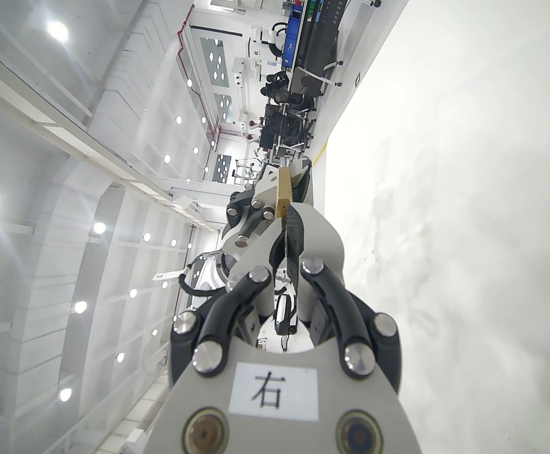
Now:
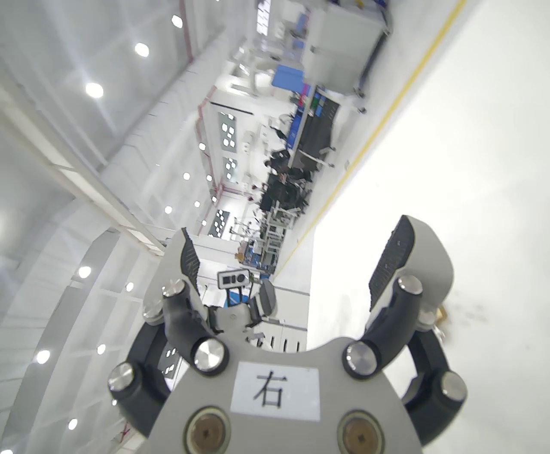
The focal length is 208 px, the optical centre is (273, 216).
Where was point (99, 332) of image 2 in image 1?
[127, 279]
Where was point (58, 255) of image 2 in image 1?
[67, 217]
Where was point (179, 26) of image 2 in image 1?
out of view
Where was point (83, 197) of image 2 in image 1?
[75, 154]
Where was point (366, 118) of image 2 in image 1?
[382, 14]
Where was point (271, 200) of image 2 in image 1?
[272, 136]
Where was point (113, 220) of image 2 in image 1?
[113, 175]
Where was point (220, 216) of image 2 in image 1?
[221, 161]
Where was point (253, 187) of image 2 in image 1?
[251, 124]
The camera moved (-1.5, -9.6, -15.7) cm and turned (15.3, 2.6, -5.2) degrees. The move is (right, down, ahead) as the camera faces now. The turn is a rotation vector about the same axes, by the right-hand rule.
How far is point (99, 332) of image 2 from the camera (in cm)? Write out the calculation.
Match in image 1: (127, 279)
Lens distortion: too large to triangulate
Estimated depth ≈ 362.0 cm
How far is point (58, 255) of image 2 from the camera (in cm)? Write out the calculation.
Match in image 1: (67, 217)
Lens distortion: too large to triangulate
Estimated depth ≈ 269.7 cm
